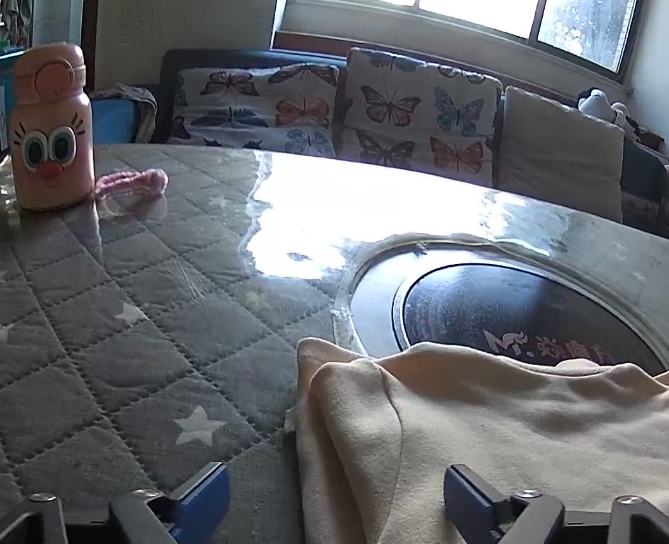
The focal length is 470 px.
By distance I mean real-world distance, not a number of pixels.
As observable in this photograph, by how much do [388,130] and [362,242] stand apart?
1.420 m

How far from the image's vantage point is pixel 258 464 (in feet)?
0.611

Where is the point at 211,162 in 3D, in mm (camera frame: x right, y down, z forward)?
(-139, -129, 521)

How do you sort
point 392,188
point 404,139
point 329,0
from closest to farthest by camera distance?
point 392,188
point 404,139
point 329,0

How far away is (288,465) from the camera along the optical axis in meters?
0.189

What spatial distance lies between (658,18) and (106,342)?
3.174 meters

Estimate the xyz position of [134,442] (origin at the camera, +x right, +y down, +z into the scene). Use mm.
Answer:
(-89, 72, 184)

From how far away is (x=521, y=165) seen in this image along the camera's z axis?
177.1 cm

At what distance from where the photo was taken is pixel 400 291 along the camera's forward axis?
33.5 centimetres

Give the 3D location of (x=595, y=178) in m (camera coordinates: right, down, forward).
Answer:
(1.083, -0.435, 1.757)

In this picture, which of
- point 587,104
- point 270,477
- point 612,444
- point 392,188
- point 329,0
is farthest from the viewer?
point 329,0

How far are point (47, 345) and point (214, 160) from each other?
345 millimetres

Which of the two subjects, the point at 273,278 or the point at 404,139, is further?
the point at 404,139

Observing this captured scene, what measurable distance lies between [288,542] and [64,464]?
10.2 centimetres

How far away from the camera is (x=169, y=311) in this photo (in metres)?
0.271

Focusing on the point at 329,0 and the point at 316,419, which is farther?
the point at 329,0

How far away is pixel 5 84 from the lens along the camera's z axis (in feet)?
7.563

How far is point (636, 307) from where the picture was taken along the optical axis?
38.7cm

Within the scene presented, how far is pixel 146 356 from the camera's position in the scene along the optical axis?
23.3 cm

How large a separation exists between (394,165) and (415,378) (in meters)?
1.573

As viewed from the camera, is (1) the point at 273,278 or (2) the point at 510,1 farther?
(2) the point at 510,1

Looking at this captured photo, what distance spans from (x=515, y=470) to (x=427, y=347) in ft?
0.248

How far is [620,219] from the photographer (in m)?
1.756
